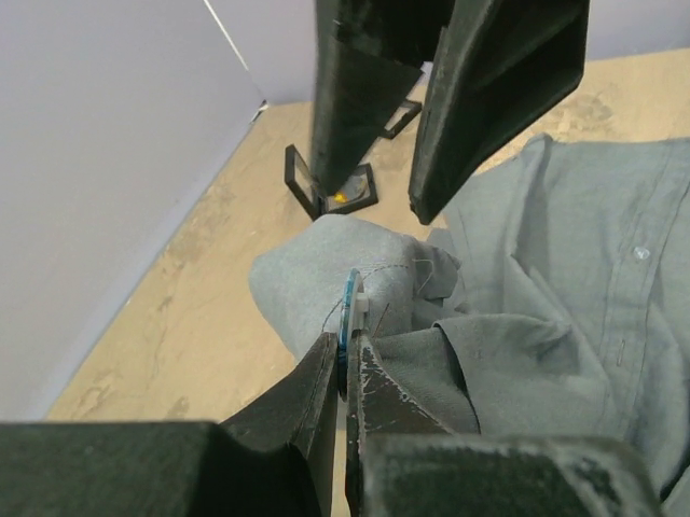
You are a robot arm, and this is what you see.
[request] Depth to the spot at pixel (360, 149), please.
[reply] about 16.3 cm
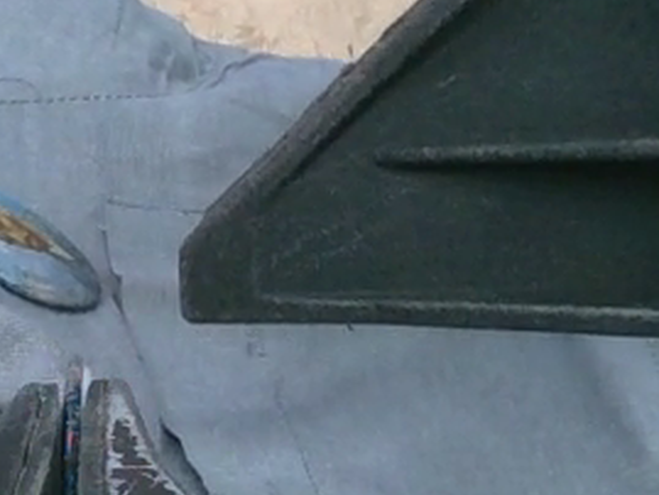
[request] Depth to the spot at pixel (442, 454), please.
[reply] about 26.6 cm
